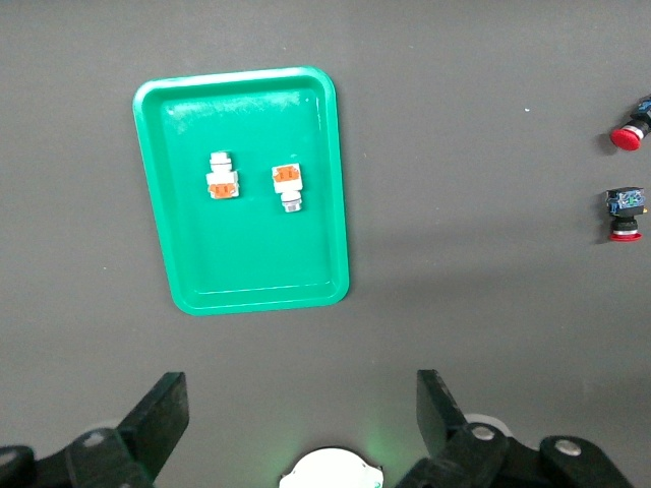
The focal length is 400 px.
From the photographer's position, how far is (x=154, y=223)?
1.904ft

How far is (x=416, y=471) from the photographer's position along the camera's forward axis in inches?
3.32

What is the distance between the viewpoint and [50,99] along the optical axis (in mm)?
530

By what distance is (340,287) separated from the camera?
581 millimetres

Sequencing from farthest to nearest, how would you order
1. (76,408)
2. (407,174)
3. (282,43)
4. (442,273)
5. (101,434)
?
(76,408)
(442,273)
(407,174)
(282,43)
(101,434)

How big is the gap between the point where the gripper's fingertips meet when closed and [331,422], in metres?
0.571

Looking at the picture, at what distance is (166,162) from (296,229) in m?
0.206

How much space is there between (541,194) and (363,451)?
20.63 inches

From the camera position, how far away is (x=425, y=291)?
0.616 meters

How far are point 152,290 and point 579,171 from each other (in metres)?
0.663

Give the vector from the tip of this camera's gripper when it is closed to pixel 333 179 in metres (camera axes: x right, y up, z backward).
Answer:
(0.016, 0.156, -0.372)

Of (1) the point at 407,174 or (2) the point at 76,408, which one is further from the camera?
(2) the point at 76,408

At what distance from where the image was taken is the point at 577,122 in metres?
0.547

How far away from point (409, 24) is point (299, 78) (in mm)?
161

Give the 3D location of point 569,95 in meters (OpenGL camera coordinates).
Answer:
(0.331, 0.211, -0.537)

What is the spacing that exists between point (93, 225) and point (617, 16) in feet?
2.550

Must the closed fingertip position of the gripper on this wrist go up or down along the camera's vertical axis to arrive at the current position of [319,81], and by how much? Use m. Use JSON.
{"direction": "up", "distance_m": 0.276}

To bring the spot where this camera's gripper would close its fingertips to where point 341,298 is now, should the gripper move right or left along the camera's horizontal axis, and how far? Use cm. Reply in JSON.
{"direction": "right", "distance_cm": 2.9}

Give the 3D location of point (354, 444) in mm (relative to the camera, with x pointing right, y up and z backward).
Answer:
(46, -349, -696)

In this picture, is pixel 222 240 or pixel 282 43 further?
pixel 222 240

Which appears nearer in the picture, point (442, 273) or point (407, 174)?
point (407, 174)

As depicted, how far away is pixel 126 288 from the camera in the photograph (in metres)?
0.608

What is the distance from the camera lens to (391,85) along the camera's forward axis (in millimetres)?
532

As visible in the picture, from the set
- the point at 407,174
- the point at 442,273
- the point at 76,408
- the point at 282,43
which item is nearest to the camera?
the point at 282,43

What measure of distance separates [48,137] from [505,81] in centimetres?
63.4

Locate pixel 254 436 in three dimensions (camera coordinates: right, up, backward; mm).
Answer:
(-130, -331, -689)

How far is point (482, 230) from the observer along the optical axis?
23.21 inches
